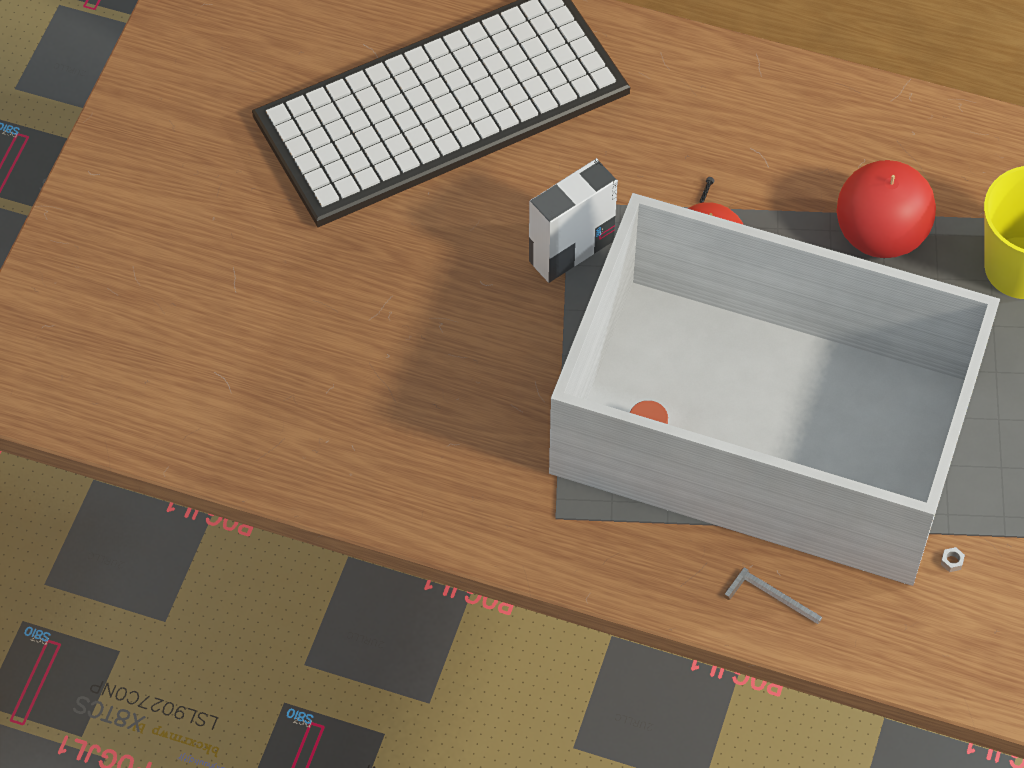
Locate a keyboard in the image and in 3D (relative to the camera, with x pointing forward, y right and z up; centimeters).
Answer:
(438,105), at (228.5, -6.3, 24.0)

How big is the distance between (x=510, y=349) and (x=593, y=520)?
0.17m

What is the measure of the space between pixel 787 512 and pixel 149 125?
0.67 metres

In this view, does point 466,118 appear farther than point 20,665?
No

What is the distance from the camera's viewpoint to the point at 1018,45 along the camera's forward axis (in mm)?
2548

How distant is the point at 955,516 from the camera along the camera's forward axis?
2.10m

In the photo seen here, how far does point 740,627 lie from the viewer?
6.736 ft

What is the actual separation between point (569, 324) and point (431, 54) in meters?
0.29

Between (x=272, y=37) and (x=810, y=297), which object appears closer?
(x=810, y=297)

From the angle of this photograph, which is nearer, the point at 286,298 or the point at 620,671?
the point at 286,298

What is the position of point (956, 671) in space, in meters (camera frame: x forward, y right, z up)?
(2.035, 0.341, -0.220)

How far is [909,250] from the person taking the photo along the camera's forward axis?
7.189 ft

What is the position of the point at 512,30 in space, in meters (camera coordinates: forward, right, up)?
(2.326, 0.000, 0.310)

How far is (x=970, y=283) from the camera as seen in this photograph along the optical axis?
87.00 inches

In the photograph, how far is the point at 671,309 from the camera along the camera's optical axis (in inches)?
86.35

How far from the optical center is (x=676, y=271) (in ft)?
7.12

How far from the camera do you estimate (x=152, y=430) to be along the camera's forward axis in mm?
2142

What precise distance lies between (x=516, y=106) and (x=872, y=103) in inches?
12.22

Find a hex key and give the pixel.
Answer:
(770, 591)
